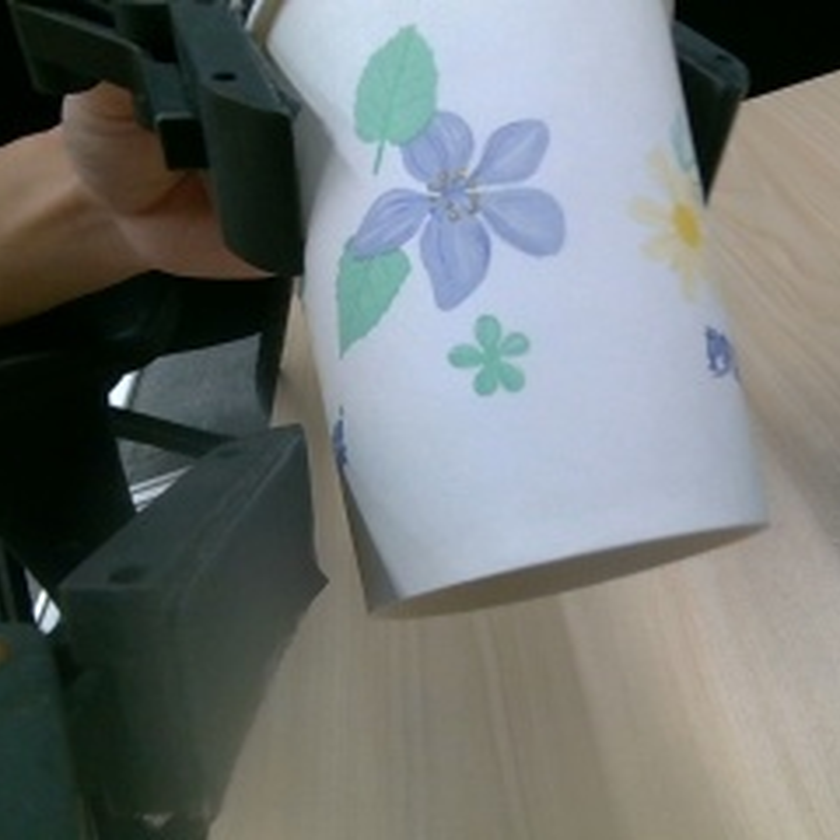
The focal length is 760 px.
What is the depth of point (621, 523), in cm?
8.6
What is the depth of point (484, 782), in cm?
19.7
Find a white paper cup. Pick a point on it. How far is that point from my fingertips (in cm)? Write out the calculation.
Where the fingertips would meet: pixel (597, 463), depth: about 11.2 cm
White paper cup: pixel (519, 327), depth: about 9.0 cm
Ahead = object depth - fingertip depth = 9.0 - 11.2 = -2.2 cm
Right of the fingertips: about -1.1 cm
Down from the fingertips: about -1.7 cm
Total distance = sqrt(ahead^2 + right^2 + down^2) = sqrt((-2.2)^2 + (-1.1)^2 + (-1.7)^2) = 3.0 cm
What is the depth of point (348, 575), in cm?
26.3
